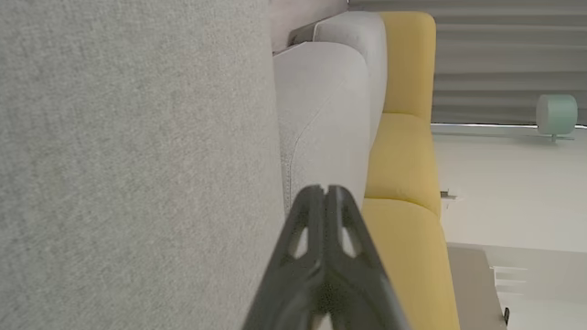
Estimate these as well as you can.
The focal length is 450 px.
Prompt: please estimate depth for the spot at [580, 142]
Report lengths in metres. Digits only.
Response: 3.07

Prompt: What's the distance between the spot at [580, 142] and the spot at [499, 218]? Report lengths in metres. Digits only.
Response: 1.47

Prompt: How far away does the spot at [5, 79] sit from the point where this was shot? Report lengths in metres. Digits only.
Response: 0.12

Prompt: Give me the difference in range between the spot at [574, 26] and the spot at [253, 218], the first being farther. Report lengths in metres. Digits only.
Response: 2.79

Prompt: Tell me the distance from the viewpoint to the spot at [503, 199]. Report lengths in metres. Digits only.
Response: 2.32

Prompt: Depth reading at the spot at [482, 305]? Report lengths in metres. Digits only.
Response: 1.58

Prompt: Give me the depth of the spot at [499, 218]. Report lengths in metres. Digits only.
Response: 2.13

